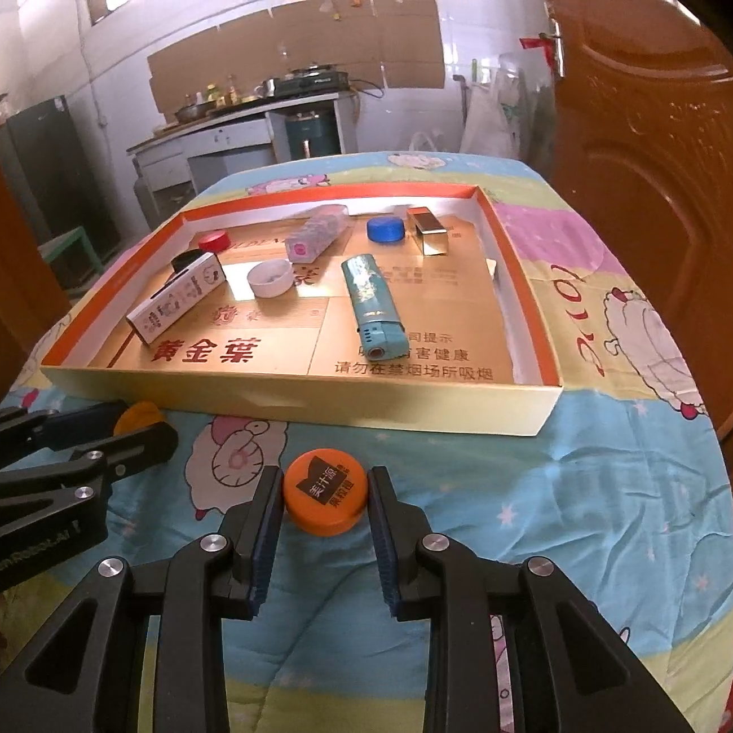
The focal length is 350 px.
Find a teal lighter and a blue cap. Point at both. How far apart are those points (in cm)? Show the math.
Teal lighter: at (383, 337), depth ≈ 16.5 cm
Blue cap: at (385, 230), depth ≈ 24.3 cm
Offset in the image plane ≈ 9.6 cm
Depth offset = 24.3 − 16.5 = 7.8 cm
Distance = √(offset in the image plane² + depth offset²) = √(9.6² + 7.8²) = 12.4 cm
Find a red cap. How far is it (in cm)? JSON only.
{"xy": [216, 243], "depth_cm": 28.9}
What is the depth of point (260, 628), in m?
0.101
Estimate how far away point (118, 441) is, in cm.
12.7
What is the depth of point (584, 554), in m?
0.095
